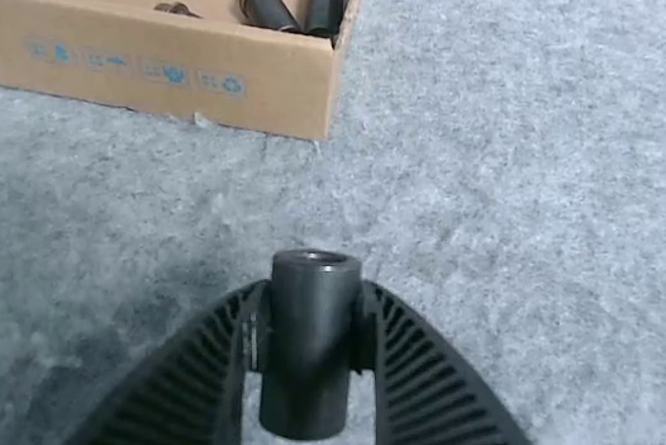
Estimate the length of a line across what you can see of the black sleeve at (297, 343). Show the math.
Real span: about 2.1 cm
Opposite edges: (257, 338), (352, 350)
Span in pixels = sqrt((352 - 257)^2 + (350 - 338)^2) = 96 px
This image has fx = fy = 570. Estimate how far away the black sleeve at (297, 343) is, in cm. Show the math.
Depth = focal length * real span / span in pixels = 570 * 2.1 / 96 = 12.5 cm
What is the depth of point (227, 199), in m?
0.214
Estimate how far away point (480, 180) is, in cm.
22.8
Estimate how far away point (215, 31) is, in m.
0.196
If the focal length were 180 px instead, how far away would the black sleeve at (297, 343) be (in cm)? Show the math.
Depth = focal length * real span / span in pixels = 180 * 2.1 / 96 = 3.9 cm
